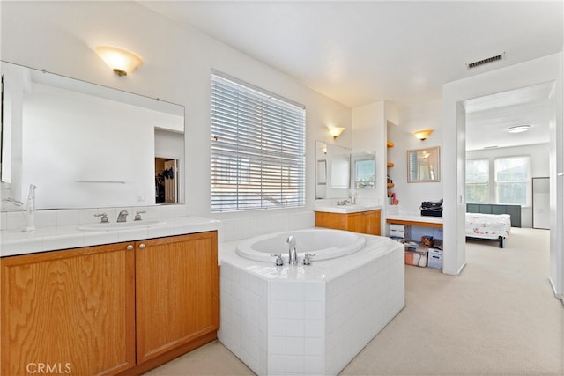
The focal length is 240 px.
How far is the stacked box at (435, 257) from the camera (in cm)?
351.0
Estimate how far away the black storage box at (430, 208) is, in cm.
383.6
